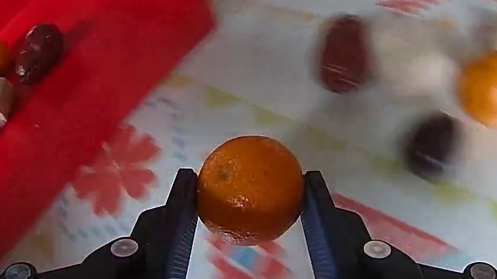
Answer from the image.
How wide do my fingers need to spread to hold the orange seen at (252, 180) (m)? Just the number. 0.032
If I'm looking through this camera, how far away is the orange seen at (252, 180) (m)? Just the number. 0.102
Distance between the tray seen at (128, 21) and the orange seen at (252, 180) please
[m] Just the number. 0.192
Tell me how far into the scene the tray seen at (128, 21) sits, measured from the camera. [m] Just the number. 0.255
